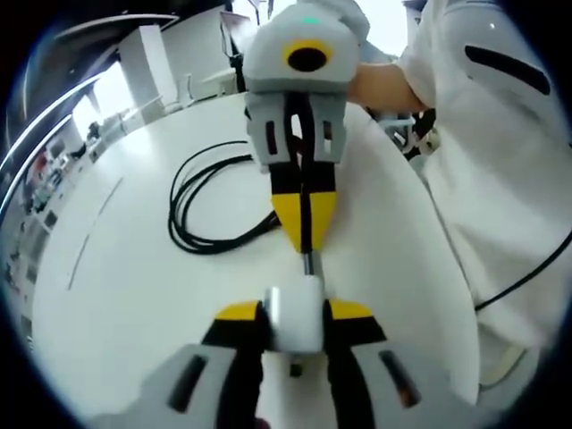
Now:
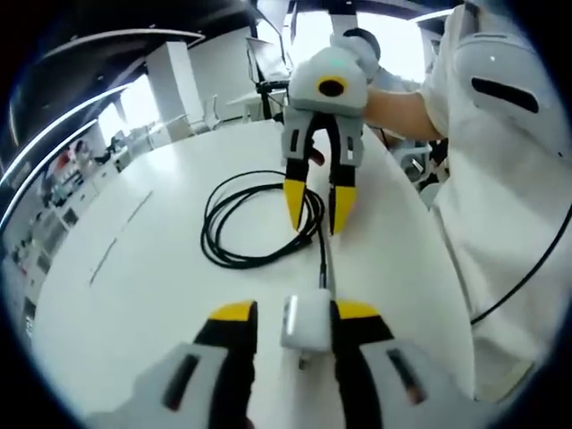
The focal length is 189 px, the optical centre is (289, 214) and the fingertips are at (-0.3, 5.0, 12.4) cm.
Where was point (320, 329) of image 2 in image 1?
[310, 329]
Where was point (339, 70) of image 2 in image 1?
[316, 32]
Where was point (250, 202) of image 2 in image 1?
[217, 178]
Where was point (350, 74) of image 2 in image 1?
[334, 37]
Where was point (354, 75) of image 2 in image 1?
[339, 38]
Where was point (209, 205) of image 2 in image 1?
[175, 185]
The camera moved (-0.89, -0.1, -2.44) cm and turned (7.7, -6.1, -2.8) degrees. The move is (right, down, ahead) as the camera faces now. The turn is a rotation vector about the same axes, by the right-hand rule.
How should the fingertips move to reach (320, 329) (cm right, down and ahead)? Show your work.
In image 1: (310, 329)
Lens distortion: noticeable, but triangulation still works here
Corrected for the turn = (310, 329) rotated by (-7.7, 6.1, 2.8) degrees = (327, 371)
Disparity in y = 371 - 329 = 42 px
Pixels from centre = 371 - 214 = 157 px
Depth = (focal length * move down - pixels from centre * move ahead) / disparity = (189 * (-0.1) - 157 * (-2.44)) / 42 = (-18.9 - (-383.08)) / 42 = 364.18 / 42 = 8.7 cm
Right of the camera: about 1.6 cm
Down from the camera: about 6.2 cm
Offset = (right, down, depth) - fingertips = (1.6, 6.2, 8.7) - (-0.3, 5.0, 12.4) = (1.9, 1.2, -3.7) cm
Would closing now pinch that exact spot? maybe
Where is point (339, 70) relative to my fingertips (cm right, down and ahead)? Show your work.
In image 1: (316, 32)
Lens distortion: too large to triangulate
Estimated depth: about 13.0 cm
Right of the camera: about 4.5 cm
Down from the camera: about -13.1 cm
Offset = (right, down, depth) - fingertips = (4.5, -13.1, 13.0) - (-0.3, 5.0, 12.4) = (4.8, -18.1, 0.6) cm
Would closing now pinch that exact spot? no
